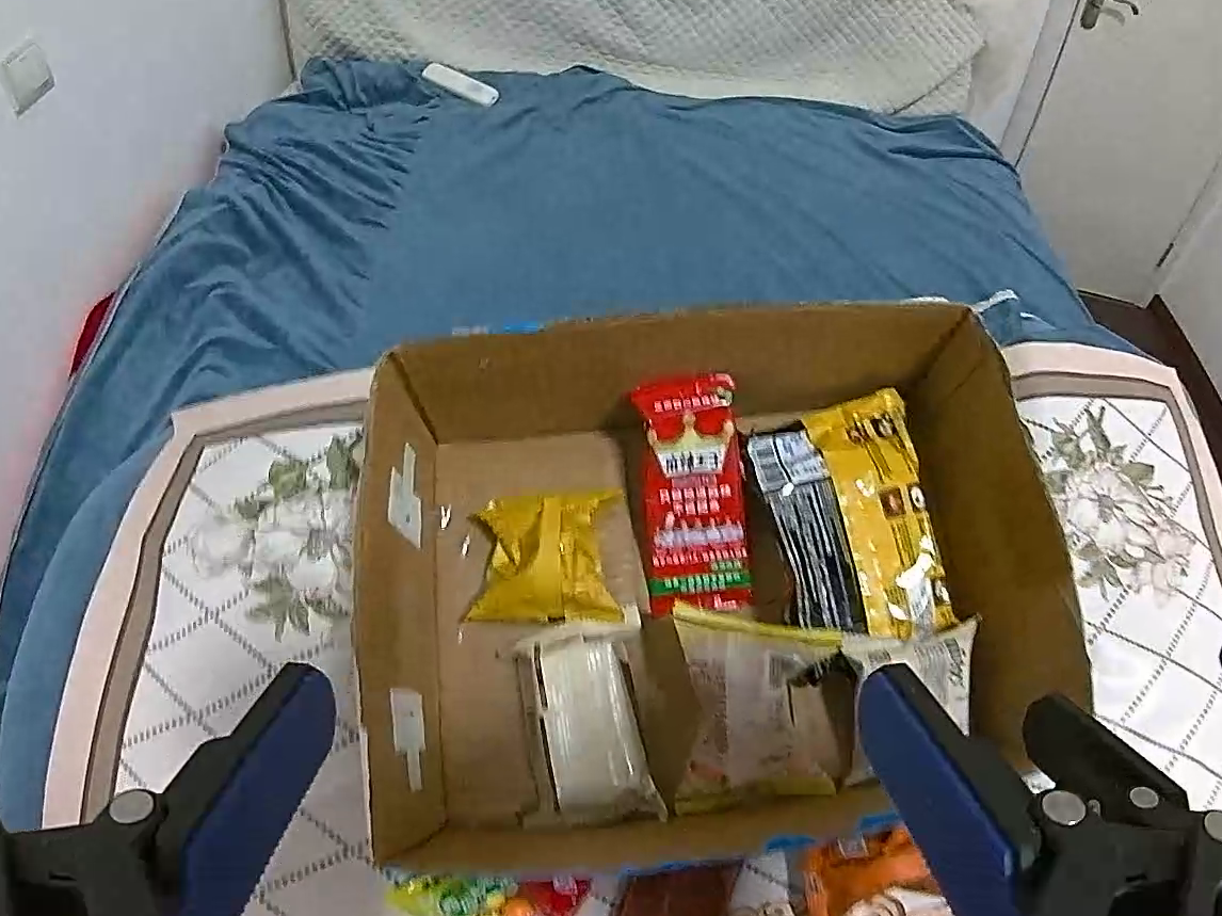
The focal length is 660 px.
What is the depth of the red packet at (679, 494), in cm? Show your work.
Real span: about 5.4 cm
Edges: (644, 498), (741, 488)
Span in the image = sqrt((741 - 644)^2 + (498 - 488)^2) = 98 px
Distance = focal length * real span / span in the image = 660 * 5.4 / 98 = 36.4 cm
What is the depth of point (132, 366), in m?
0.651
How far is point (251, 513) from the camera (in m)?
0.371
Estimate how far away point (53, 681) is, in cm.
30.1
